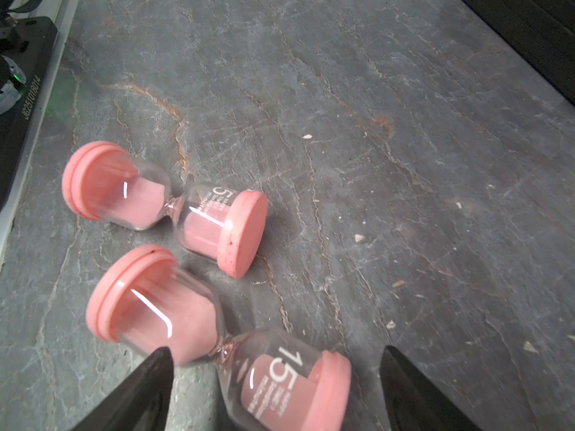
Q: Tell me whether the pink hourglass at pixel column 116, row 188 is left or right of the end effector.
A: To center on the pink hourglass at pixel column 116, row 188, the arm must translate left.
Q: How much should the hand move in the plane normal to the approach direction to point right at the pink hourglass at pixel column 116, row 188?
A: The in-plane displacement from the gripper axis to the pink hourglass at pixel column 116, row 188 amounts to 9.0 cm left and 4.1 cm up.
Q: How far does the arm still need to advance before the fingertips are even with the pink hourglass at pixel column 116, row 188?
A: Along the gripper's pointing direction, the pink hourglass at pixel column 116, row 188 lies ahead of the fingertips by 7.1 cm.
